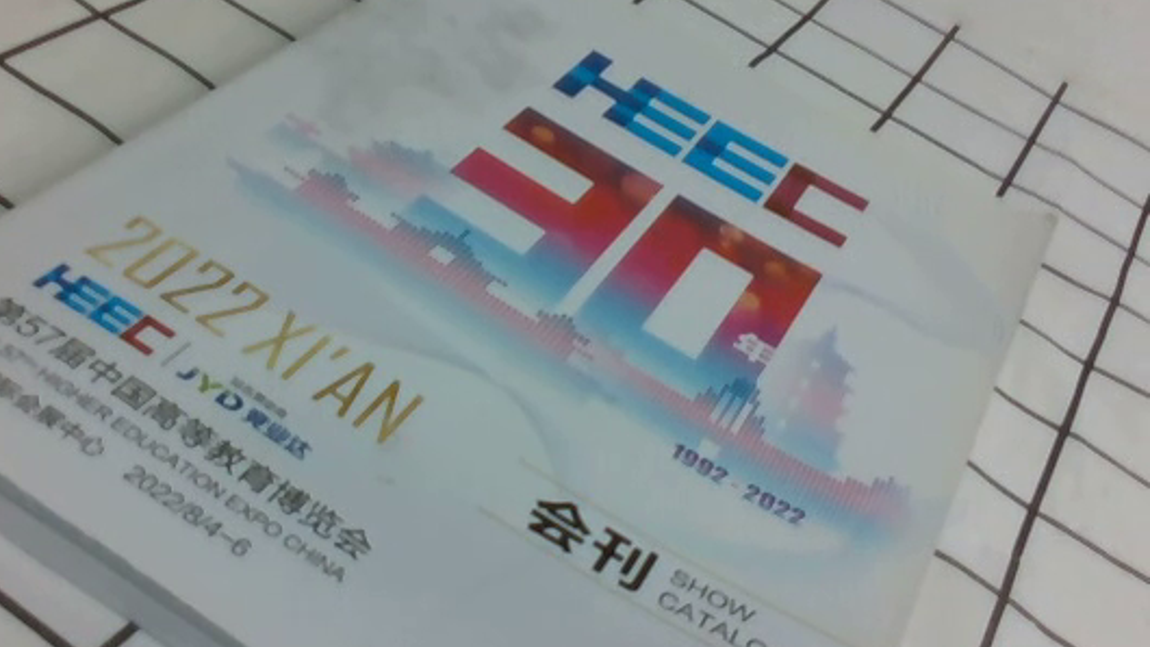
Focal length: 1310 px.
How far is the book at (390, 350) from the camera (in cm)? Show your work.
Real size: about 21.4 cm
Edge pixels: (61, 182), (905, 615)
Size in pixels = sqrt((905 - 61)^2 + (615 - 182)^2) = 949 px
Distance from the camera = focal length * real size / size in pixels = 1310 * 21.4 / 949 = 29.5 cm
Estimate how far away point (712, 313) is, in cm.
34.1
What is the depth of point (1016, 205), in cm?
44.7
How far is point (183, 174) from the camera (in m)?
0.31
